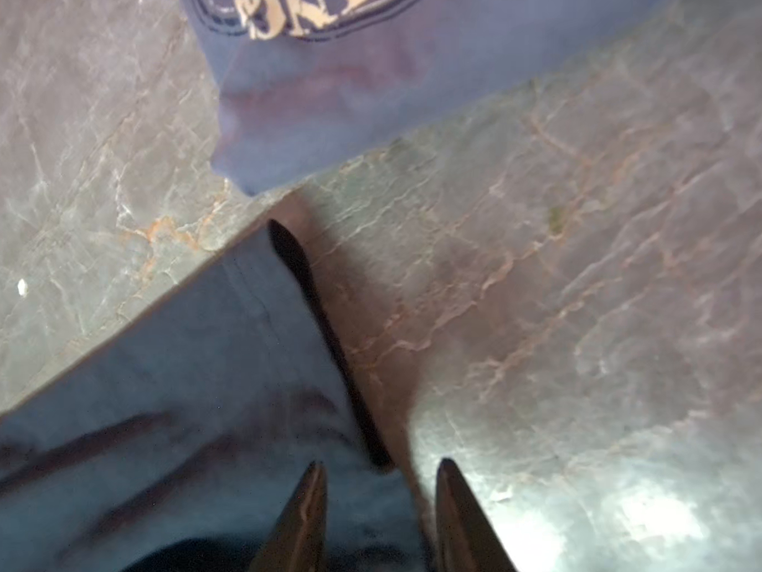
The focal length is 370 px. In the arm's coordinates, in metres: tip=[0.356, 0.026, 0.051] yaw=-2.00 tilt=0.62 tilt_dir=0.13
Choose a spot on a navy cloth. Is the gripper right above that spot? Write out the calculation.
Navy cloth: at (111, 499)
Going straight down, the gripper lands at: (410, 432)
Error right in the picture ~ -0.122 m
Error up in the picture ~ -0.035 m
Picture right, in the arm's axes = (cos(yaw), sin(yaw)) = (cos(-2.00), sin(-2.00)) = (-0.416, -0.909)
Picture up, in the arm's axes = (-sin(yaw), cos(yaw)) = (0.909, -0.416)
Move = error right * picture right + error up * picture up = -0.122 * (-0.416, -0.909) + (-0.035) * (0.909, -0.416) = (0.019, 0.125) m
Target = tip + move = (0.356, 0.026) + (0.019, 0.125) = (0.375, 0.151) m
Distance to move = sqrt(0.019**2 + 0.125**2) = 0.126 m
Lined up (within 0.02 m)? 0.126 >= 0.02, so no
